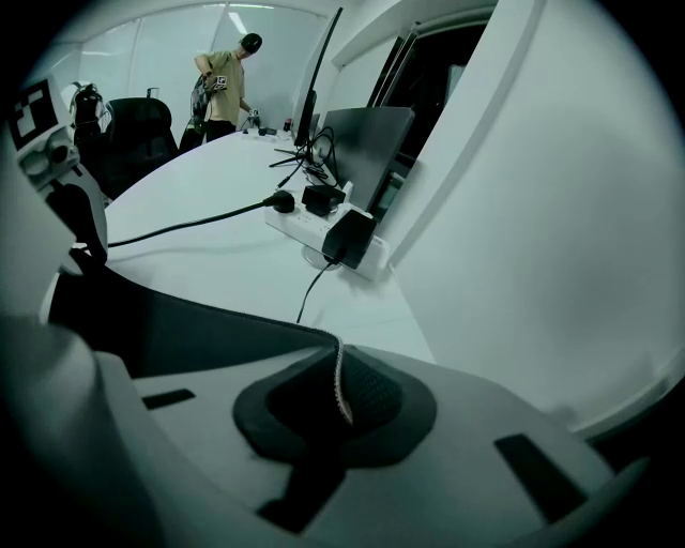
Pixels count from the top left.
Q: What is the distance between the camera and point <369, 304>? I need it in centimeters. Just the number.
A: 21.6
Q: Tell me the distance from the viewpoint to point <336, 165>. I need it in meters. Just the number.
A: 0.500
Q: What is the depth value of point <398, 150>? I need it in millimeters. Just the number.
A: 246
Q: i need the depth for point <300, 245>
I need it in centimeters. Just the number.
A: 24.9
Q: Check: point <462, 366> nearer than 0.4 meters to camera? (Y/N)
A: Y.
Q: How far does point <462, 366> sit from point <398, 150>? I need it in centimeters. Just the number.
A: 37.9
